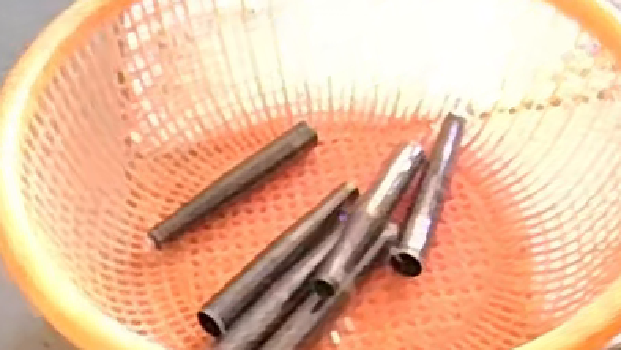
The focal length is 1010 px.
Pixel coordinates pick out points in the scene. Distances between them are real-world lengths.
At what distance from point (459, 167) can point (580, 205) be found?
10.4 cm

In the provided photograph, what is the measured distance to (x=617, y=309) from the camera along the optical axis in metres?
0.49

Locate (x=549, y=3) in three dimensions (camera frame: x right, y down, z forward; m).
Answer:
(0.162, -0.116, 0.688)

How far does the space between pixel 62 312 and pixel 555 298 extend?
313 millimetres

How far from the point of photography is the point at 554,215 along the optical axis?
684 millimetres

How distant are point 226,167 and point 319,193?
3.28 inches

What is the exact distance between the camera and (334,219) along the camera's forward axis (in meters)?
0.67

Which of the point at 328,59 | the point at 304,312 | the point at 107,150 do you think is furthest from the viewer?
the point at 328,59

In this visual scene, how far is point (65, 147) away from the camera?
25.99 inches

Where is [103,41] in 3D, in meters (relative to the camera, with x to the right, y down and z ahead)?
(-0.144, -0.092, 0.695)

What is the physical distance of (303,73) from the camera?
78.3 cm

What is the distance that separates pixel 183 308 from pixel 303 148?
0.499 ft

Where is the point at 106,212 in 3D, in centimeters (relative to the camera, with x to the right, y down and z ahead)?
(-13.9, 2.5, 68.5)

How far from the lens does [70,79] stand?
66.8cm

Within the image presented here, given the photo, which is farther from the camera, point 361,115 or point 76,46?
point 361,115

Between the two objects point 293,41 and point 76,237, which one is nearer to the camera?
point 76,237

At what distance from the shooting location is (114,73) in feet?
2.33

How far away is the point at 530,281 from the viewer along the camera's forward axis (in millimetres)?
663

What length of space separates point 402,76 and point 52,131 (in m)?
0.27

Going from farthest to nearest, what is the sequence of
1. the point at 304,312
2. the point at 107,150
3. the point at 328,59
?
the point at 328,59
the point at 107,150
the point at 304,312

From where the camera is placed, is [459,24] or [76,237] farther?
[459,24]

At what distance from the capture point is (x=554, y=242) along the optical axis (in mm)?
673

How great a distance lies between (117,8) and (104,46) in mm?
28
